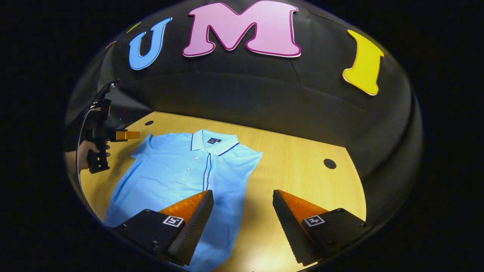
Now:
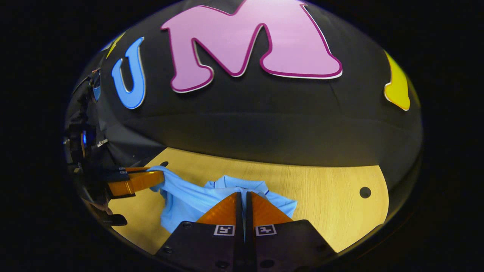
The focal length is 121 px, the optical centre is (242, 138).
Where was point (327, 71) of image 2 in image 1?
[289, 52]
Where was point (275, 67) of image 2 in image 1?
[255, 47]
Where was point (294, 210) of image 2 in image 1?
[259, 160]
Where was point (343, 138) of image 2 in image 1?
[305, 106]
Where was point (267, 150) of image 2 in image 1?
[241, 110]
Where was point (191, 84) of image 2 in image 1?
[197, 51]
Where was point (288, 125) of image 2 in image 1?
[258, 88]
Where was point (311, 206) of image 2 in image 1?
[276, 162]
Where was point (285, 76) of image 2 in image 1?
[260, 53]
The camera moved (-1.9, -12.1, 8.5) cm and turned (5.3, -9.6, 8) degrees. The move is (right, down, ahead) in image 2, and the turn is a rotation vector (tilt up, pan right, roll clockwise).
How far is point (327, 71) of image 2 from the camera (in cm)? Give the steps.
Same point in image 1: (289, 52)
Lens distortion: too large to triangulate
Estimated depth: about 13.8 cm
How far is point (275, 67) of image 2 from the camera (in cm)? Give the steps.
Same point in image 1: (255, 47)
Lens distortion: too large to triangulate
Estimated depth: about 16.5 cm
